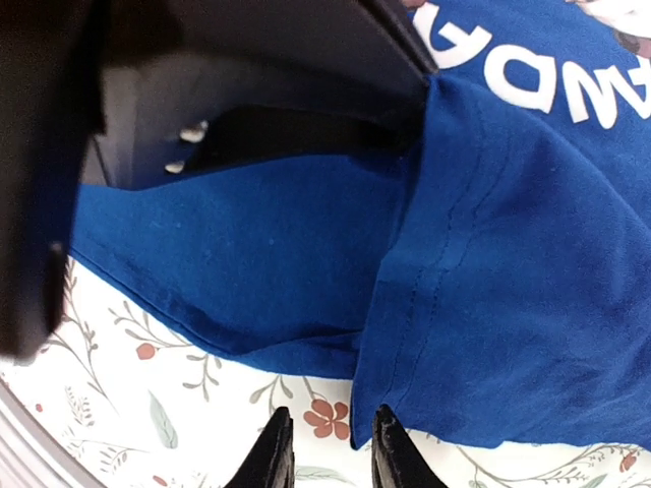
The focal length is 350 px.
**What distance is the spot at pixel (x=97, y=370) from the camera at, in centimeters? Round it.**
about 13 centimeters

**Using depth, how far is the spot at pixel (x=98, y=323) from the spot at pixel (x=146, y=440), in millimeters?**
about 57 millimeters

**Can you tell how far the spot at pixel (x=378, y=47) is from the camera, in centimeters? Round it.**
about 4 centimeters

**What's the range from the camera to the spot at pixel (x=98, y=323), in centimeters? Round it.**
about 13 centimeters

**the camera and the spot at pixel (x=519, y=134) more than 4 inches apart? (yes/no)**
no

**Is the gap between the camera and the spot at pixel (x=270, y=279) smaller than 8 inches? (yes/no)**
yes

